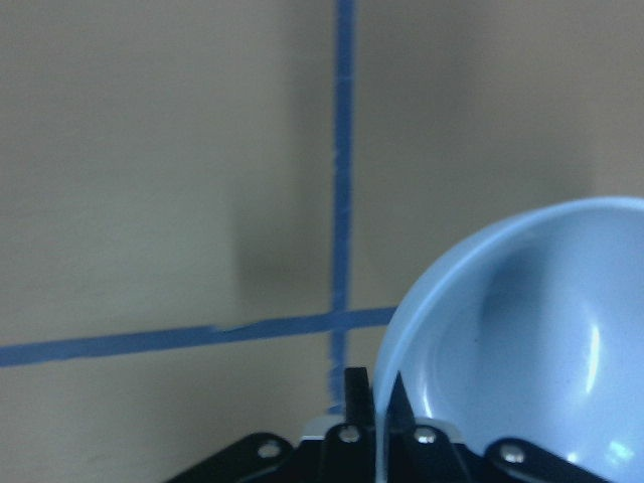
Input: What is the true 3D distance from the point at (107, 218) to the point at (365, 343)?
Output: 14.8 cm
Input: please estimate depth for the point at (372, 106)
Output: 24.6 cm
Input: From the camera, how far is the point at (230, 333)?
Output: 24.2 cm
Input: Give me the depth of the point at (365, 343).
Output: 25.9 cm
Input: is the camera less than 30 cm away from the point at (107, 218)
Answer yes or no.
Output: yes
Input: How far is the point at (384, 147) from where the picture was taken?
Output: 24.9 cm
